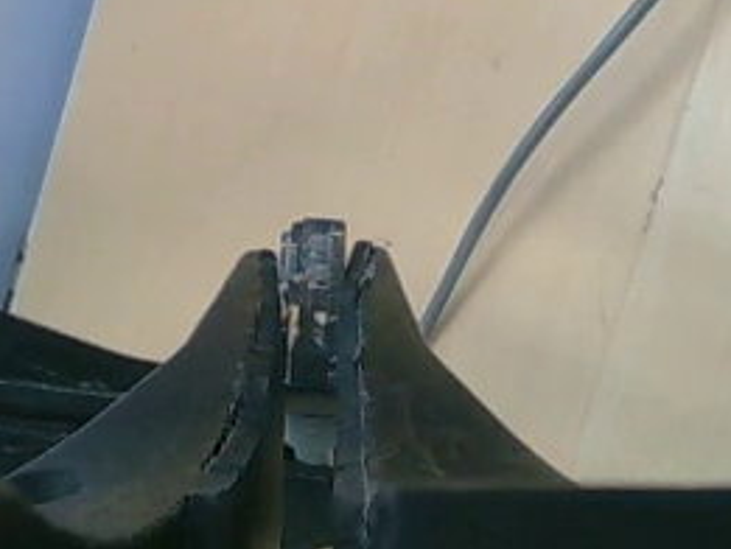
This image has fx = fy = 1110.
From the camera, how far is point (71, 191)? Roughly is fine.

756 millimeters

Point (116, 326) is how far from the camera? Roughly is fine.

689 millimeters

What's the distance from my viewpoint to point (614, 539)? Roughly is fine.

34 millimeters

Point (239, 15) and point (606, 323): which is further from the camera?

point (239, 15)

